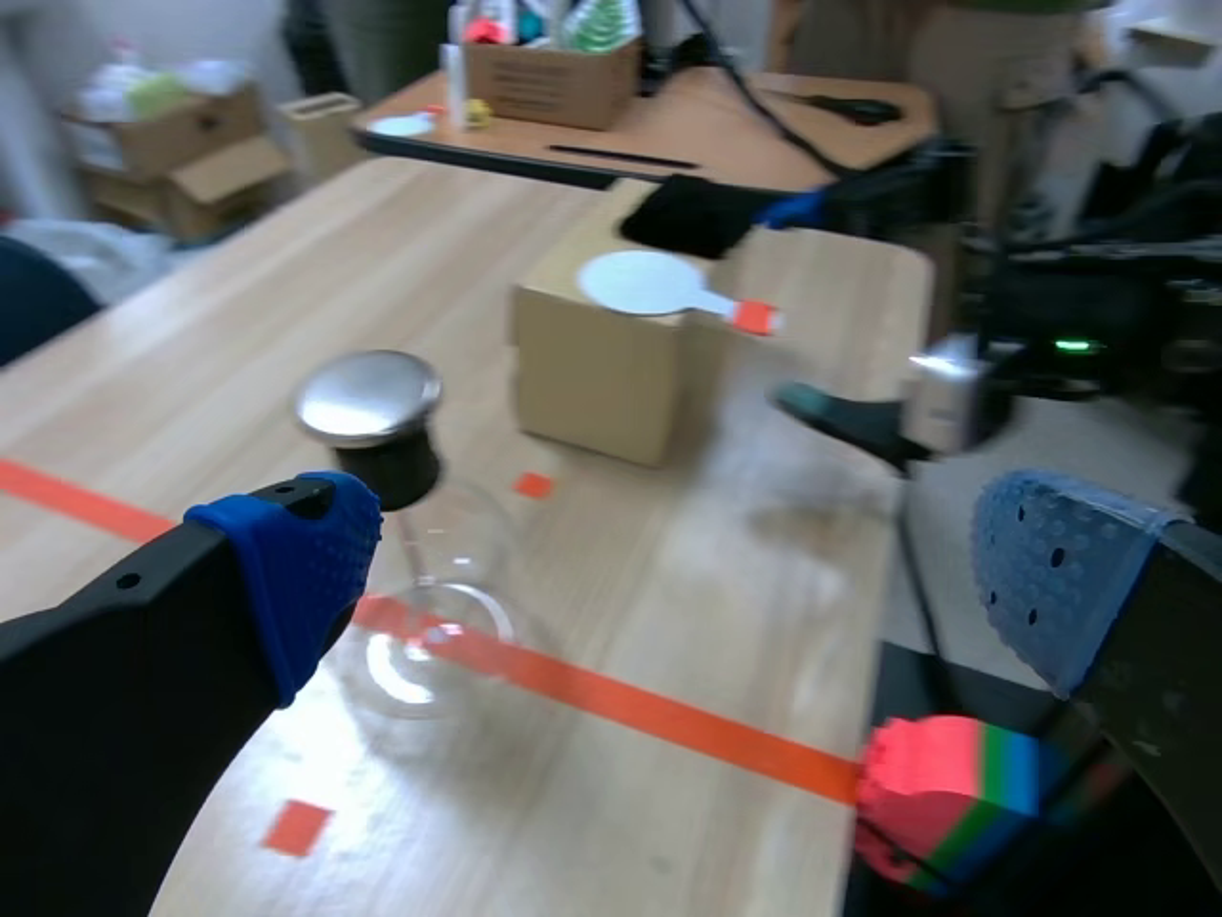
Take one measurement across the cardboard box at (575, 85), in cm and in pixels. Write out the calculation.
Physical span ≈ 21.5 cm
Edges: (469, 88), (639, 84)
Apparent span = √((639 - 469)² + (88 - 84)²) = 170 px
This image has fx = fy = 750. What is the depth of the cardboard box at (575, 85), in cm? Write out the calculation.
Depth = focal length × physical span / apparent span = 750 × 21.5 / 170 = 94.9 cm
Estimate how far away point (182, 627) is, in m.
0.07
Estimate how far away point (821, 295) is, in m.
0.62
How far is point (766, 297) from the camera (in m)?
0.62
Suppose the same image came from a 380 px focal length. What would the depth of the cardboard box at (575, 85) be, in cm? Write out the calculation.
Depth = focal length × physical span / apparent span = 380 × 21.5 / 170 = 48.1 cm
